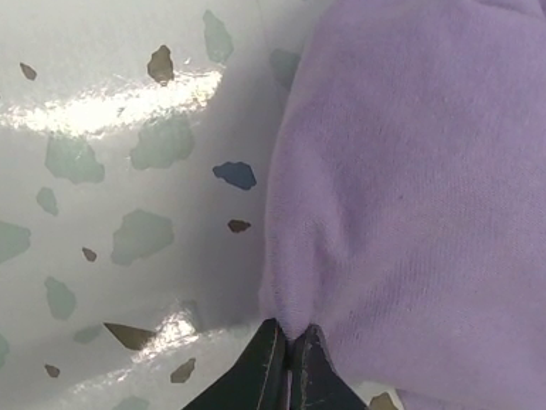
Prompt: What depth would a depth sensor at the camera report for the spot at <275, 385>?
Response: 3.9 inches.

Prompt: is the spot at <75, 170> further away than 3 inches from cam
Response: Yes.

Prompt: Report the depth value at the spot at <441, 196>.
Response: 5.8 inches.

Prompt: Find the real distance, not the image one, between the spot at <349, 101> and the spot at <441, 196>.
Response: 1.4 inches.

